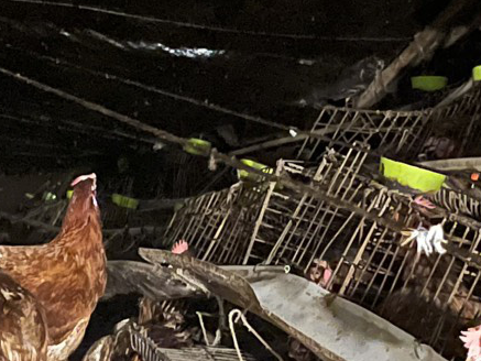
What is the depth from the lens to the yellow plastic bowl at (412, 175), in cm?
247.7
